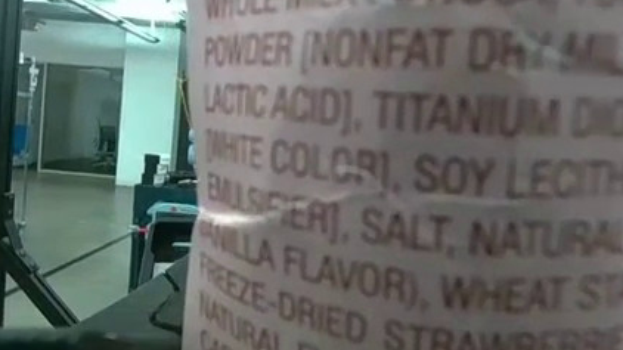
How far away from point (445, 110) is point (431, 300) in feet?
0.063

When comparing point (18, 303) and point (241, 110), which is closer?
point (241, 110)

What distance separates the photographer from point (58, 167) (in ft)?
16.947

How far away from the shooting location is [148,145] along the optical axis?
5.341 metres

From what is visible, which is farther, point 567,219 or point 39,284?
point 39,284

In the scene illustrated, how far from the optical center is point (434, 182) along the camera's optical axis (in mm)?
48

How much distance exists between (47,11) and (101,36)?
0.579m

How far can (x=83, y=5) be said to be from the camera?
4803 millimetres

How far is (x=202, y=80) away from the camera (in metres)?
0.058

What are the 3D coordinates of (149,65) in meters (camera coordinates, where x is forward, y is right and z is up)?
(5.259, -1.819, 1.232)

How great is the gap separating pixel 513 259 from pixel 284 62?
3.1cm

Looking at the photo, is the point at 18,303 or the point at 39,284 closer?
the point at 39,284

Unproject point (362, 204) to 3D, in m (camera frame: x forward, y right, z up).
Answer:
(0.050, 0.005, -0.003)

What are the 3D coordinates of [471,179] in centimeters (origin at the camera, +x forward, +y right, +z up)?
(4.8, 1.6, 0.0)

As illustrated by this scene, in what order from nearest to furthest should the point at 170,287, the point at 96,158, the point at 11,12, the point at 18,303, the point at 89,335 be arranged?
the point at 89,335, the point at 170,287, the point at 11,12, the point at 18,303, the point at 96,158

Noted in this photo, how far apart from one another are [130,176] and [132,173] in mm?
37

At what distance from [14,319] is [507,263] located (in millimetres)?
3347

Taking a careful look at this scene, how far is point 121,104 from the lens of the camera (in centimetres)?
522.9

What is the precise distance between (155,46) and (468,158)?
5678 mm

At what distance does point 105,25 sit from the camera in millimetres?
5048

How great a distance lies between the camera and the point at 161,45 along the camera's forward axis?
5.254 metres

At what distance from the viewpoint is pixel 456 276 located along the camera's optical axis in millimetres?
48

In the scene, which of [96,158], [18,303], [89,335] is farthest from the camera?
[96,158]
